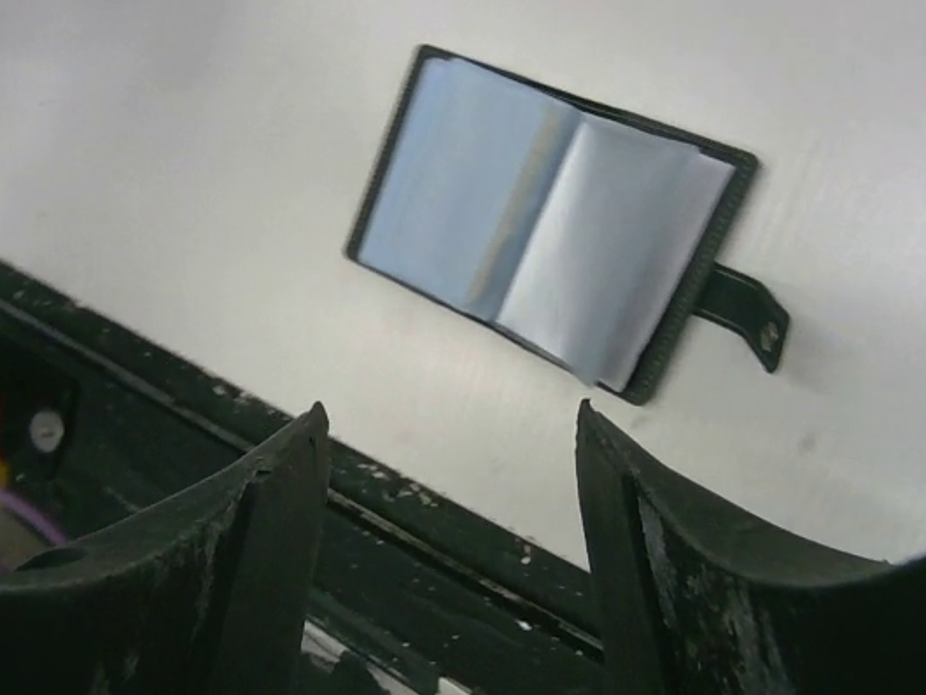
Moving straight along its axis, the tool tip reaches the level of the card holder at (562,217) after 13.7 cm.
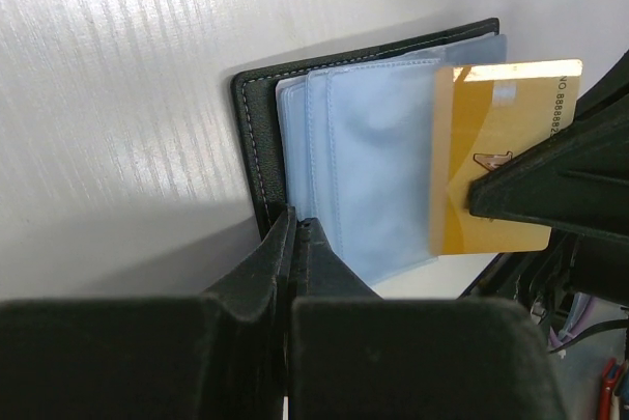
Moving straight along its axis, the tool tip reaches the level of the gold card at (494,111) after 3.7 cm.
